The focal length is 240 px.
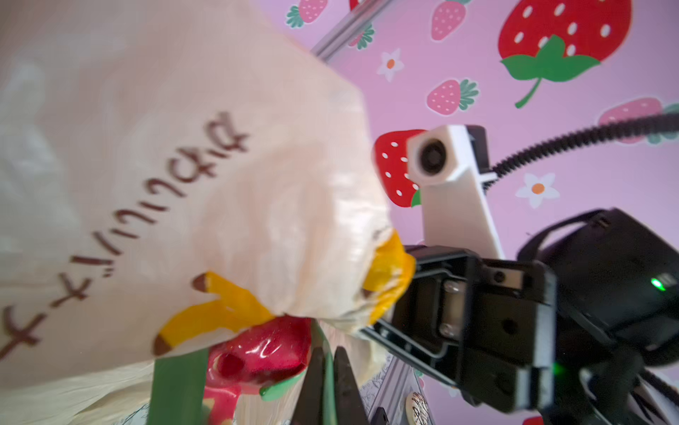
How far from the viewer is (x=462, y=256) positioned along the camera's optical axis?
128 mm

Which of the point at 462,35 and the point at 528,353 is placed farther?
the point at 462,35

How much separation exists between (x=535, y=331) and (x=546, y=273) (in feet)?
0.087

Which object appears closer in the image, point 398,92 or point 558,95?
point 558,95

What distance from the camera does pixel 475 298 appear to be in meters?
0.130

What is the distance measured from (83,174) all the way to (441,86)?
60.2 cm

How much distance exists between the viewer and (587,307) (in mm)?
145

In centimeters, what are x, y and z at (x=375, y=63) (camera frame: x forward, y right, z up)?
(57.0, 11.0, 35.8)

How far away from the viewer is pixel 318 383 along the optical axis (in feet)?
0.236

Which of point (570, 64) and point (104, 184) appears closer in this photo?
point (104, 184)

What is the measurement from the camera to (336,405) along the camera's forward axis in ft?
0.213

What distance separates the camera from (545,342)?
4.39 inches

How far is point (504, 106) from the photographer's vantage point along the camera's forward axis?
45.7cm

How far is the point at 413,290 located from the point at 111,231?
0.438ft

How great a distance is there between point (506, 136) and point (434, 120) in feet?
0.458

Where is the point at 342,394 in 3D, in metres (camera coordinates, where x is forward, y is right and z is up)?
(0.068, 0.004, -0.046)

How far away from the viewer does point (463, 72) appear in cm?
48.4
